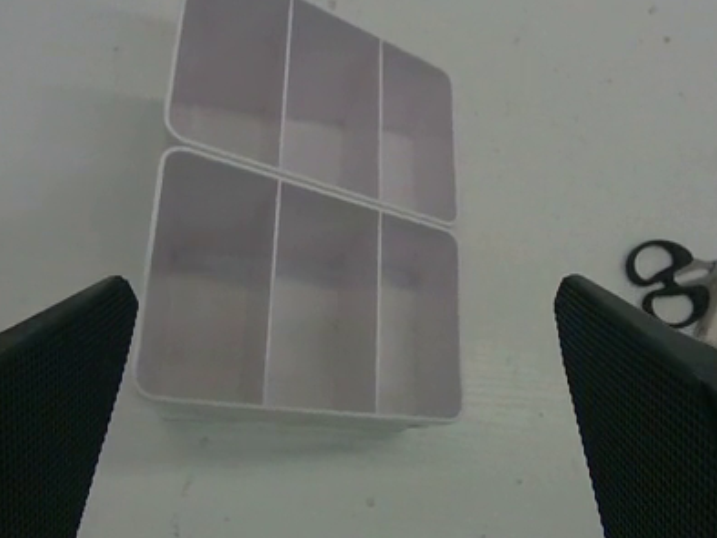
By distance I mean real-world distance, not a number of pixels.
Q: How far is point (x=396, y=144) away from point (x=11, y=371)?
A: The 3D distance between point (x=396, y=144) and point (x=11, y=371) comes to 34.3cm.
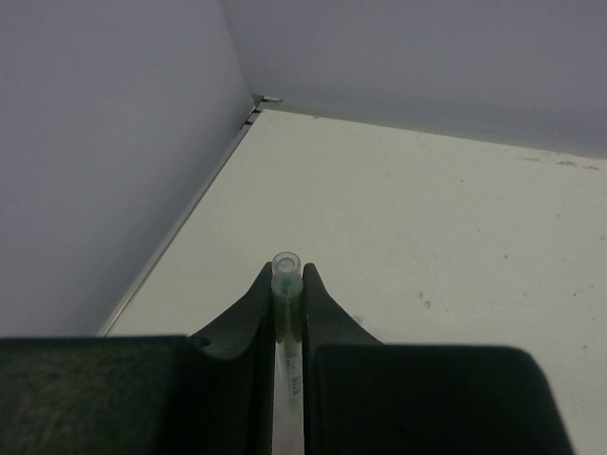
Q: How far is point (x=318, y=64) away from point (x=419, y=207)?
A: The 3D distance between point (x=318, y=64) and point (x=419, y=207) comes to 25.3cm.
